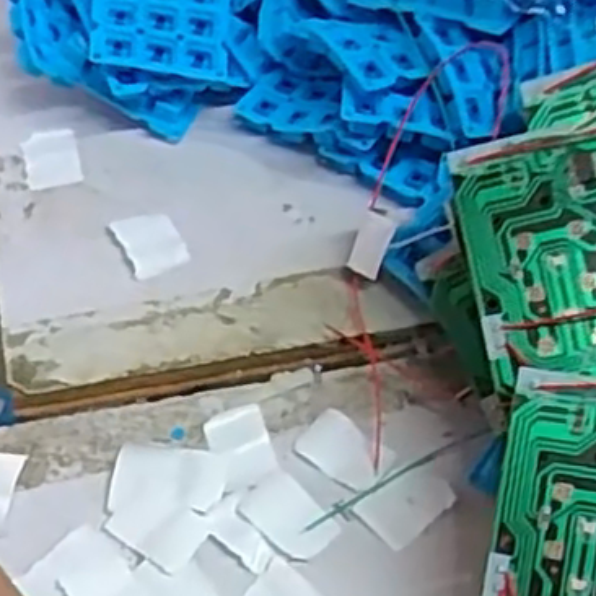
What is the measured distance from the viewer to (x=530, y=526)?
269 millimetres

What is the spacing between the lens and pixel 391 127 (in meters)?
0.38

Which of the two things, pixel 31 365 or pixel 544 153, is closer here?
pixel 544 153

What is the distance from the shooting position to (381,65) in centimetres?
38.0

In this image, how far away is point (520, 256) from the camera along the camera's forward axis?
29.7 cm

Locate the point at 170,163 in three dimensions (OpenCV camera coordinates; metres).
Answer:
(-0.049, -0.051, 0.400)

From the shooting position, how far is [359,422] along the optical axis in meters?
0.34

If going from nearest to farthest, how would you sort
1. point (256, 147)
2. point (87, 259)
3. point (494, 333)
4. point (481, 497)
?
point (494, 333) → point (481, 497) → point (87, 259) → point (256, 147)

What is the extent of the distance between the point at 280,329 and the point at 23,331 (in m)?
0.09

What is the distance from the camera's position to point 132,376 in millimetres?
338

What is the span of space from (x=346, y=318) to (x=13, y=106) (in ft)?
0.55

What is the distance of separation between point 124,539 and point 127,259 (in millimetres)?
102

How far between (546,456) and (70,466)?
15.1cm

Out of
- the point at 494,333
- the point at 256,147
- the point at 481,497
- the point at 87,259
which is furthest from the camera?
the point at 256,147

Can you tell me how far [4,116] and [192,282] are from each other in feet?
0.38

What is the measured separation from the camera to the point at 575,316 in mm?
291

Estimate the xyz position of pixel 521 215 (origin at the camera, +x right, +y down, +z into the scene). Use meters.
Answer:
(0.063, -0.022, 0.301)

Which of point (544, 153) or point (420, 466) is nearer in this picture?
point (544, 153)

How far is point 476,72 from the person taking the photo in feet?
1.25

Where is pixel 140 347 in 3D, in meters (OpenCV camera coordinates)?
(-0.053, 0.017, 0.341)

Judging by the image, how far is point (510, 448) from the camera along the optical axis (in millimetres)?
274

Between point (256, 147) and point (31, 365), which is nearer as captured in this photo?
point (31, 365)

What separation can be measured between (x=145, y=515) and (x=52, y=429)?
0.151 ft
